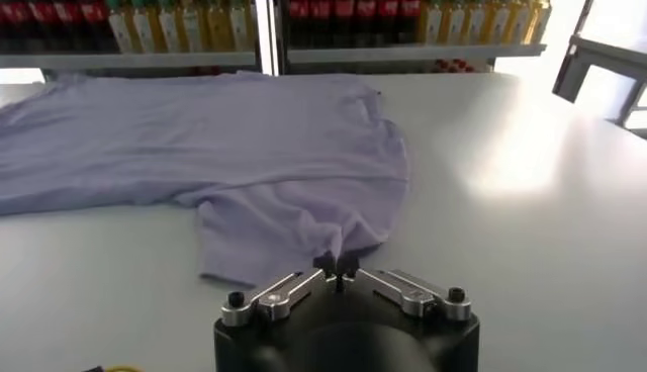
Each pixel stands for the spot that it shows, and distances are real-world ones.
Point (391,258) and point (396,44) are 100.5cm apart.
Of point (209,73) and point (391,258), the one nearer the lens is point (391,258).
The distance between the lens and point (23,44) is 102.3cm.
